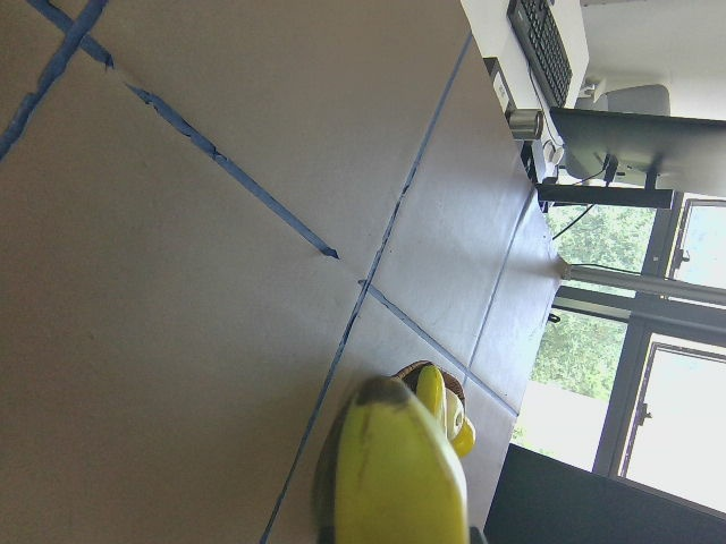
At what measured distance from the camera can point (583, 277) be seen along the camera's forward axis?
51.96 inches

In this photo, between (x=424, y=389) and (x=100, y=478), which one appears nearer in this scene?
(x=100, y=478)

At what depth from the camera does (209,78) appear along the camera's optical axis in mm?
408

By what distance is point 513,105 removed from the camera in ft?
3.320

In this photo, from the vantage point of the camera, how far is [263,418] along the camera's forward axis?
0.526 metres

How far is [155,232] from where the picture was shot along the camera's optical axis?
0.392m

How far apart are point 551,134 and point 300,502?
39.59 inches

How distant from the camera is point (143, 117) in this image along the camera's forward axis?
369 millimetres

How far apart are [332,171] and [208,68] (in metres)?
0.175

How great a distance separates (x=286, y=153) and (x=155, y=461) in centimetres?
28.8

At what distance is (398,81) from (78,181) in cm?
39.4

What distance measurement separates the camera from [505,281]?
1028mm

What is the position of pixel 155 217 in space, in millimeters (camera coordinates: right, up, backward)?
(-153, 43, -390)

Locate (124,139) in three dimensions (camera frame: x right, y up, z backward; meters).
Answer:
(-0.163, 0.092, -0.360)

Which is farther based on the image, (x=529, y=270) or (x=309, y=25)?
(x=529, y=270)

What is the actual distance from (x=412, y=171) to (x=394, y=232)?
84mm

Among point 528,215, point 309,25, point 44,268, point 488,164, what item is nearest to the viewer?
point 44,268

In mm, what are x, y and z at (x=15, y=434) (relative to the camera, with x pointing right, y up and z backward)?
(-222, -102, -335)

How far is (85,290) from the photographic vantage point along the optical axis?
357 millimetres

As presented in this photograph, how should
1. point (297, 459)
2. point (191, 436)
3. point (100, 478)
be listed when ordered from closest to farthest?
point (100, 478), point (191, 436), point (297, 459)

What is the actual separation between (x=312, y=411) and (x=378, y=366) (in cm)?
13.1

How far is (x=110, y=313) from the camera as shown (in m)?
0.374

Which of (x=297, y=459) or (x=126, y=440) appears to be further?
(x=297, y=459)
